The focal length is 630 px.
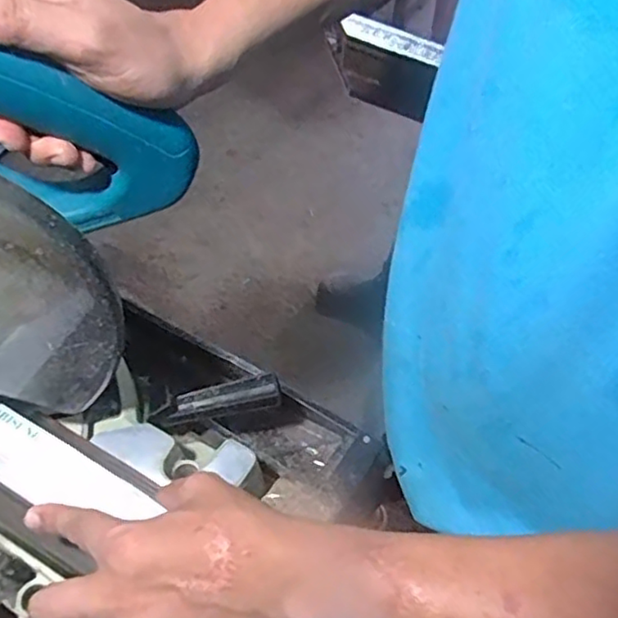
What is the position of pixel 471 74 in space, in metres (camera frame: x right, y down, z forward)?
(0.079, -0.113, 0.306)

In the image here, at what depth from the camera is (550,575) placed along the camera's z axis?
25.2cm

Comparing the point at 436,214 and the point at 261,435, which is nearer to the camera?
the point at 436,214

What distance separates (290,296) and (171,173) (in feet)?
4.45

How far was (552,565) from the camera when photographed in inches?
10.10

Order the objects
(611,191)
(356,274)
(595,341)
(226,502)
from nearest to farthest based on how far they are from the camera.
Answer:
(611,191) < (595,341) < (226,502) < (356,274)

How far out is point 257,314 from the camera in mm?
1708

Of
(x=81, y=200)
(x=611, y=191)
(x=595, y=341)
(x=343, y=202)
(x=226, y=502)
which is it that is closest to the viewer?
(x=611, y=191)

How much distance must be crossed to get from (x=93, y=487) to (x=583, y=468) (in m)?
0.29

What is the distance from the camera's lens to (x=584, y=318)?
0.27 meters

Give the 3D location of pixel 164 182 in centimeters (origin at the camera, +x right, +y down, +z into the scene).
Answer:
(-8.8, -7.7, 39.4)

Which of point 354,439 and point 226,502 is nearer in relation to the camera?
point 226,502

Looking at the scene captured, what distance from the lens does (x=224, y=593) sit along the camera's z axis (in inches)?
12.10

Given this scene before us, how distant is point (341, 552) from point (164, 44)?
0.893ft

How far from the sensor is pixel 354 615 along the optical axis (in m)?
0.29

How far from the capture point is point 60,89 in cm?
33.5

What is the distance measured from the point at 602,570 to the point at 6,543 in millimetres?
309

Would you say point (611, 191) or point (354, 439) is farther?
point (354, 439)

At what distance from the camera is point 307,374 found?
155.9cm

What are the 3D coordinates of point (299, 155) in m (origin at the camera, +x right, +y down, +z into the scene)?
(-0.029, -0.484, 2.020)

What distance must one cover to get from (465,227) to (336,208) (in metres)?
1.62

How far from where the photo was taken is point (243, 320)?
169.6 centimetres

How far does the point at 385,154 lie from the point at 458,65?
179.8cm
